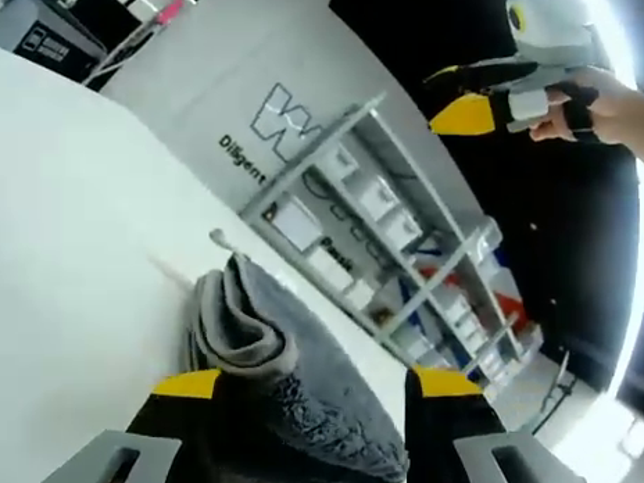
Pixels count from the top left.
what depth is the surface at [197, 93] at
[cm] The depth is 206 cm.
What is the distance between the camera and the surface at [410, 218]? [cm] Depth: 223 cm.
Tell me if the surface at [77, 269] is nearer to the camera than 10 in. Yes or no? Yes.
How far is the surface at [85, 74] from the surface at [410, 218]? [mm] About 2864 mm, straight-line.
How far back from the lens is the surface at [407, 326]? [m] About 3.07 m.
